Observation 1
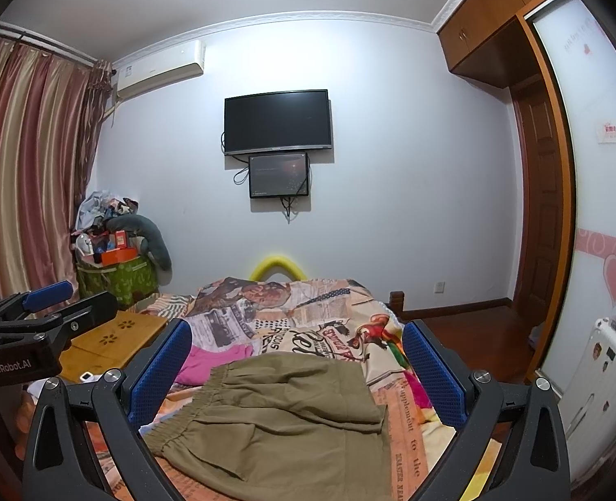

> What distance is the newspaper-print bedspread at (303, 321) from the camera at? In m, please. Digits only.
0.85
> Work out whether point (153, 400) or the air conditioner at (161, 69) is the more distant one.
air conditioner at (161, 69)
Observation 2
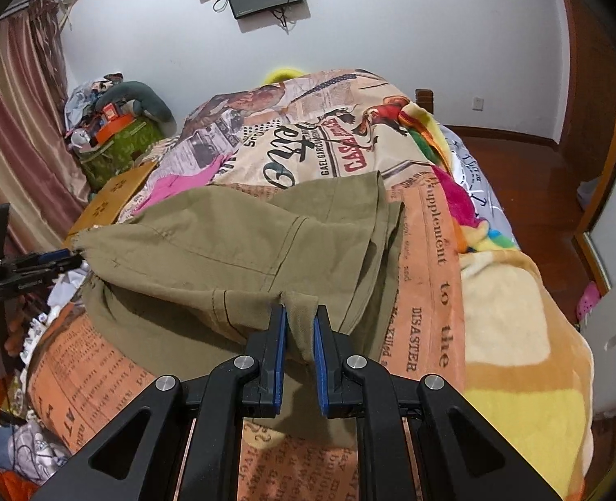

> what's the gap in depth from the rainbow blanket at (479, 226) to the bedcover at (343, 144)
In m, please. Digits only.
0.16
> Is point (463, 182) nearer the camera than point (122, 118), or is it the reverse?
point (463, 182)
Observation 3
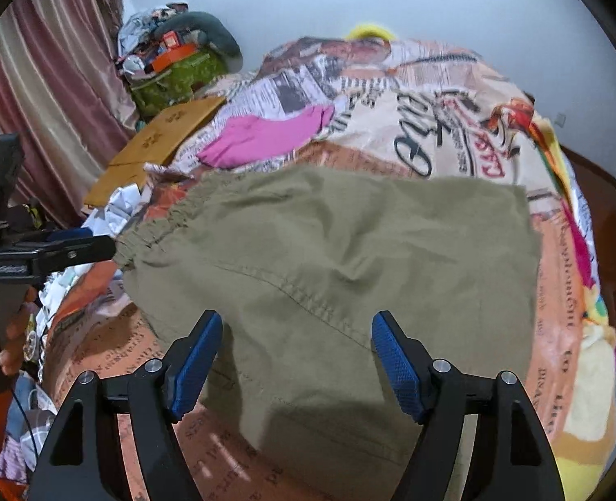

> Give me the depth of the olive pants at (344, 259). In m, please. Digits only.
0.17
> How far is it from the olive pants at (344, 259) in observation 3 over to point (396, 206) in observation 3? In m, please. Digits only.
0.10
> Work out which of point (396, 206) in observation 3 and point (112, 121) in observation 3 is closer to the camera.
point (396, 206) in observation 3
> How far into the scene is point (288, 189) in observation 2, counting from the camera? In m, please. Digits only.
0.35
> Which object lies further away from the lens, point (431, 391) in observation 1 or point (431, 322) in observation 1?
point (431, 322) in observation 1
